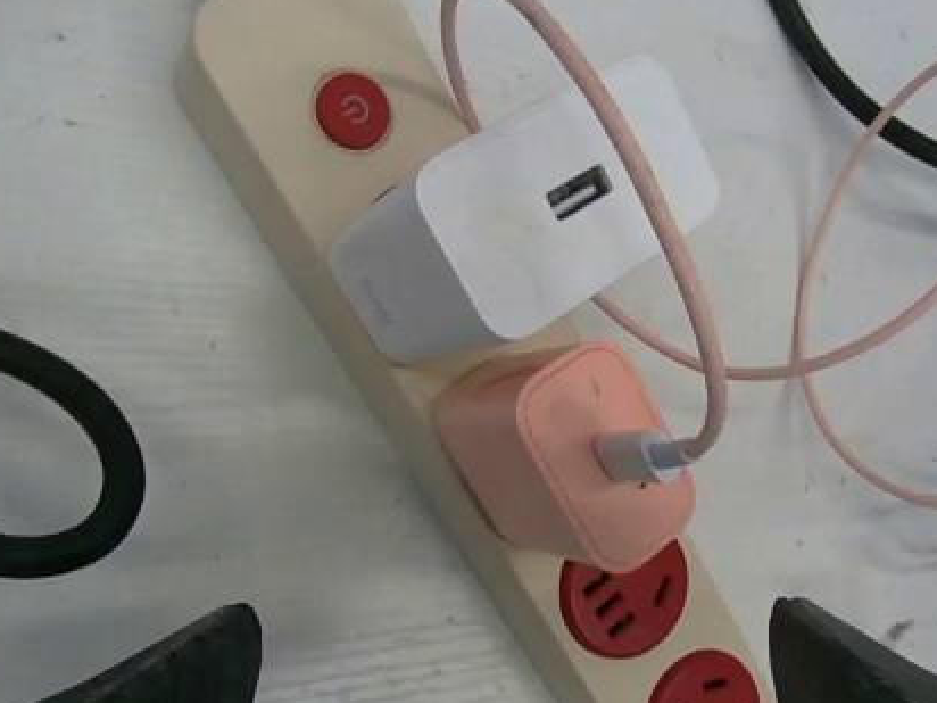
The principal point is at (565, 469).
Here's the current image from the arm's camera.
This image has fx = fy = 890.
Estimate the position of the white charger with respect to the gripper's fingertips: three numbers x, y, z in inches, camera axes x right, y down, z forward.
(0.0, -2.5, -0.3)

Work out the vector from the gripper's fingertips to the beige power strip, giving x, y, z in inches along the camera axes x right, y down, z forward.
(-1.6, -4.6, 1.3)

